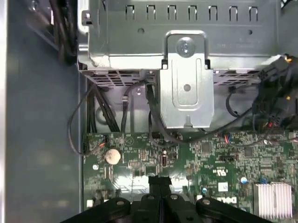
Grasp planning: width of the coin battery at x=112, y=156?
0.020 metres.
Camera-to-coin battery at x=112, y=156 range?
0.237 metres.
